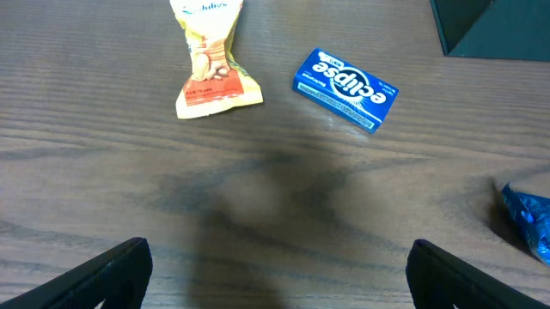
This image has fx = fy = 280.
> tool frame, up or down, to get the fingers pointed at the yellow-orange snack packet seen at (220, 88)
Up.
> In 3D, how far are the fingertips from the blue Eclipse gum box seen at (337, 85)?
About 15.6 cm.
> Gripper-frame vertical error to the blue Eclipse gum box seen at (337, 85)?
2.6 cm up.
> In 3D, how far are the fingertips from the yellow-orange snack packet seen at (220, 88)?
About 14.8 cm.
